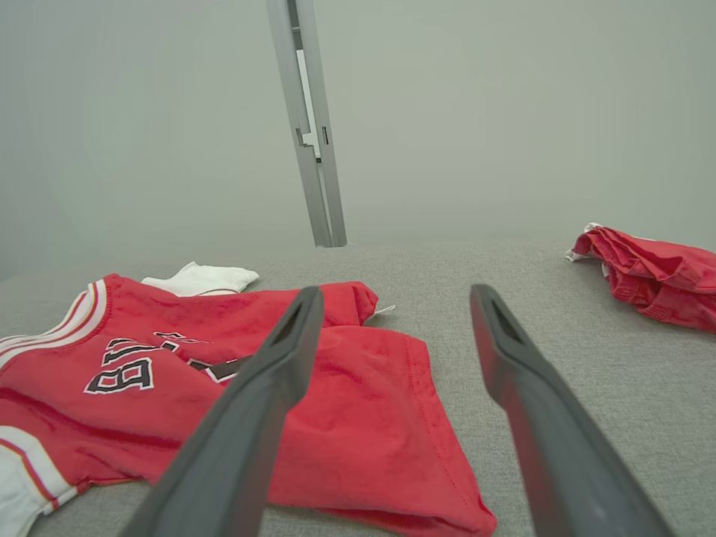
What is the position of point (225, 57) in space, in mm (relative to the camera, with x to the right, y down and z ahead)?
(-252, -402, 708)

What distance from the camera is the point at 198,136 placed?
2.582 feet

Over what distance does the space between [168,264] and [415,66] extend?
538 millimetres

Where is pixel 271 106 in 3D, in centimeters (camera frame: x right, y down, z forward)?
(-17.0, -32.1, 73.7)

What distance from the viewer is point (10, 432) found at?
0.27 m

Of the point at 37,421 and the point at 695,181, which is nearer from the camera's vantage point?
the point at 37,421

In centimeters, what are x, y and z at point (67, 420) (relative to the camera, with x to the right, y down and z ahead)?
(-21.6, 11.3, 27.9)

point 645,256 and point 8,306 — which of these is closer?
point 645,256

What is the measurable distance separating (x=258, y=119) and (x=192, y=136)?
0.503 feet

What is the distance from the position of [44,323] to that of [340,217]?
54.0cm

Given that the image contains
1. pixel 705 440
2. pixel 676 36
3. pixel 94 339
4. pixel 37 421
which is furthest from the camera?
pixel 676 36

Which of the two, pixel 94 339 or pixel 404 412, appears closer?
pixel 404 412

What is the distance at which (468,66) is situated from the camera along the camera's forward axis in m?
0.65

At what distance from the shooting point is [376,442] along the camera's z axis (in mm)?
204

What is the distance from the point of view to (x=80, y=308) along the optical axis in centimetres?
41.1

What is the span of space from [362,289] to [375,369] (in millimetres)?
85

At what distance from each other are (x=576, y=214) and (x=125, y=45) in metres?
0.96

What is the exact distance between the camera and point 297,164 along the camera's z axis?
785 mm

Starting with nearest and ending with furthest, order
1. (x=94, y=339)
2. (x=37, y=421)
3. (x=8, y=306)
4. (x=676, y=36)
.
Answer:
1. (x=37, y=421)
2. (x=94, y=339)
3. (x=8, y=306)
4. (x=676, y=36)

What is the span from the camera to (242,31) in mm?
682

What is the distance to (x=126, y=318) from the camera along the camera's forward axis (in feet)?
1.29

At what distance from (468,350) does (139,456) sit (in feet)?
0.80

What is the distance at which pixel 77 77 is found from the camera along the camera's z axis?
76.6 cm
